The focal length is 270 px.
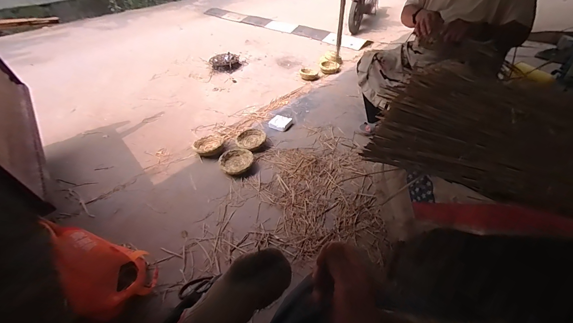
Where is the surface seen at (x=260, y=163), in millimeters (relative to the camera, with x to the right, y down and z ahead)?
(-150, 12, 1552)

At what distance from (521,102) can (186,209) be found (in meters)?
1.334

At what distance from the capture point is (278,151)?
1.639 metres

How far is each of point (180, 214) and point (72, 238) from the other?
18.05 inches

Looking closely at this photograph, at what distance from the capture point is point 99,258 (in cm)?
100.2

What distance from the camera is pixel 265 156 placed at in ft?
5.261

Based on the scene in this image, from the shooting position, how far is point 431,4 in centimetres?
139.9

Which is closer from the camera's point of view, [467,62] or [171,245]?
[171,245]

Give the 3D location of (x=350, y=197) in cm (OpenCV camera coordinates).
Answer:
(30.8, 17.4, 130.1)

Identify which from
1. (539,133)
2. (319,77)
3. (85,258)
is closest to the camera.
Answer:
(539,133)

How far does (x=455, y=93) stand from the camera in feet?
2.444

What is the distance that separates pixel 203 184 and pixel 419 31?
132.9cm

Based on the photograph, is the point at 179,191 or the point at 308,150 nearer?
the point at 179,191

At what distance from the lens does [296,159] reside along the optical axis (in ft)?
5.115

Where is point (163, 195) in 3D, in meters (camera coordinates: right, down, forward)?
(-0.663, 0.181, 1.451)

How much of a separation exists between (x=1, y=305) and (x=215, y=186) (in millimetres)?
853

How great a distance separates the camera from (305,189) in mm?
1363

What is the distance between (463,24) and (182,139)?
5.731 ft

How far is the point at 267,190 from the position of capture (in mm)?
1386

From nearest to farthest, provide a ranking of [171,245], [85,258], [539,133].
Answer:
1. [539,133]
2. [85,258]
3. [171,245]

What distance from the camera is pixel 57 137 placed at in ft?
7.219

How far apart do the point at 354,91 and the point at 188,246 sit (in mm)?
1657

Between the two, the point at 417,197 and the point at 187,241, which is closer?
the point at 417,197
